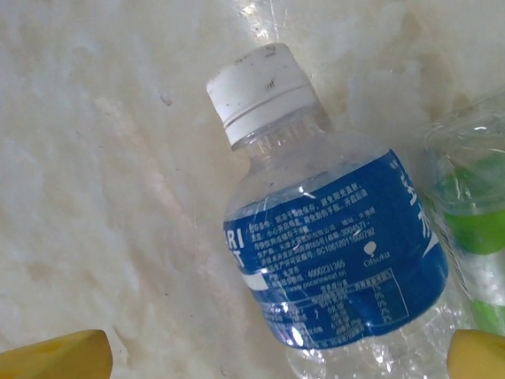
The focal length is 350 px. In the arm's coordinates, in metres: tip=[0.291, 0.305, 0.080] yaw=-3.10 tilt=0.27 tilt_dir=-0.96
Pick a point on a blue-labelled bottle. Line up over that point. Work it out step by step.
Blue-labelled bottle: at (339, 257)
Going straight down, the gripper lands at: (284, 326)
Error right in the image ≈ 0.015 m
Error up in the image ≈ 0.023 m
Image right, in the arm's axes = (cos(yaw), sin(yaw)) = (cos(-3.10), sin(-3.10)) = (-0.999, -0.042)
Image up, in the arm's axes = (-sin(yaw), cos(yaw)) = (0.042, -0.999)
Move = error right × image right + error up × image up = 0.015 × (-0.999, -0.042) + 0.023 × (0.042, -0.999) = (-0.014, -0.024) m
New position = tip + move = (0.291, 0.305) + (-0.014, -0.024) = (0.277, 0.281) m
Distance to move = √((-0.014)² + (-0.024)²) = 0.028 m
Lined up already (within 0.02 m)? 0.028 ≥ 0.02, so no
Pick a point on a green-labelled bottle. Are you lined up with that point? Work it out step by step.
Green-labelled bottle: at (499, 222)
Going straight down, the gripper lands at: (284, 326)
Error right in the image ≈ 0.057 m
Error up in the image ≈ 0.033 m
Image right, in the arm's axes = (cos(yaw), sin(yaw)) = (cos(-3.10), sin(-3.10)) = (-0.999, -0.042)
Image up, in the arm's axes = (-sin(yaw), cos(yaw)) = (0.042, -0.999)
Move = error right × image right + error up × image up = 0.057 × (-0.999, -0.042) + 0.033 × (0.042, -0.999) = (-0.056, -0.035) m
New position = tip + move = (0.291, 0.305) + (-0.056, -0.035) = (0.235, 0.270) m
Distance to move = √((-0.056)² + (-0.035)²) = 0.066 m
Lined up (within 0.02 m)? 0.066 ≥ 0.02, so no
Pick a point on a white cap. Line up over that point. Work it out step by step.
White cap: at (260, 88)
Going straight down, the gripper lands at: (284, 326)
Error right in the image ≈ -0.009 m
Error up in the image ≈ 0.068 m
Image right, in the arm's axes = (cos(yaw), sin(yaw)) = (cos(-3.10), sin(-3.10)) = (-0.999, -0.042)
Image up, in the arm's axes = (-sin(yaw), cos(yaw)) = (0.042, -0.999)
Move = error right × image right + error up × image up = -0.009 × (-0.999, -0.042) + 0.068 × (0.042, -0.999) = (0.012, -0.068) m
New position = tip + move = (0.291, 0.305) + (0.012, -0.068) = (0.303, 0.237) m
Distance to move = √(0.012² + (-0.068)²) = 0.069 m
Lined up already (within 0.02 m)? 0.069 ≥ 0.02, so no
